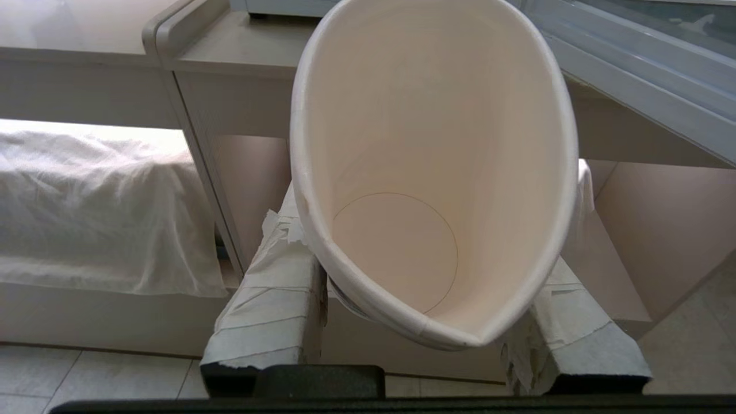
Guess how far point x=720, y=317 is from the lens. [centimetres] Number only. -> 123.2
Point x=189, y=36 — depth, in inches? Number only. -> 17.4
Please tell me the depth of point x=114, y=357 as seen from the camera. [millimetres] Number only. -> 1064
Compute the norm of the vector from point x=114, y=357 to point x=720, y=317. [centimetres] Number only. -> 191.1
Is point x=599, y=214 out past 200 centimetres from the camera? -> No
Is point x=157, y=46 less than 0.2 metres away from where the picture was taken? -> No
